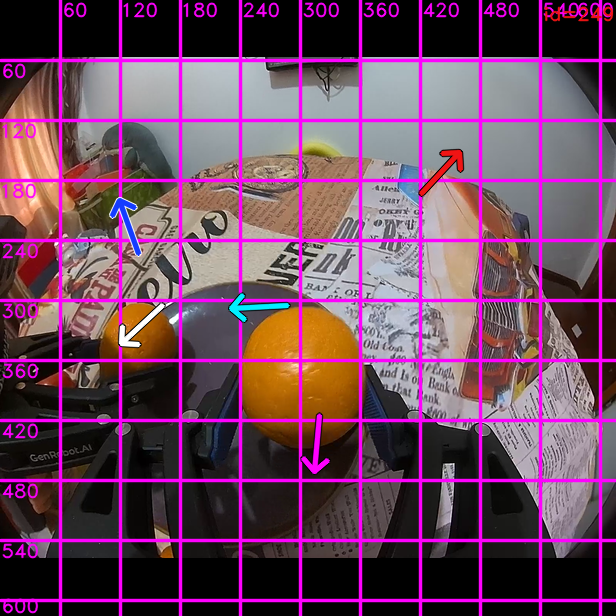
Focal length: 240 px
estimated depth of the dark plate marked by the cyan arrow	188 millimetres
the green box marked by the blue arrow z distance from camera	929 millimetres
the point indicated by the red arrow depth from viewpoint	745 millimetres
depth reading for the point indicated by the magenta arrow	104 millimetres
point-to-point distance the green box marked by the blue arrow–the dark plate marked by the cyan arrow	1355 millimetres
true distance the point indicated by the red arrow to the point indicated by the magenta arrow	1291 millimetres
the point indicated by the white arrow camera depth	115 millimetres
